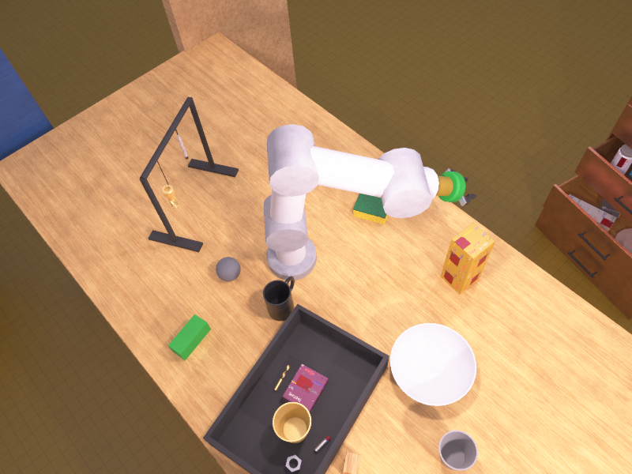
the cup @ (457, 450) z distance from camera: 4.0 ft.
the mug @ (278, 296) vs the nut @ (288, 464) closest: The nut.
depth reading for the ball @ (227, 268): 4.7 ft.
the surface at (337, 370) z-depth: 4.4 ft.
deeper object, the surface at (426, 473) vs the surface at (280, 253): The surface at (280, 253).
the surface at (192, 92) depth (from camera): 6.2 ft.
depth at the surface at (228, 386): 4.4 ft.
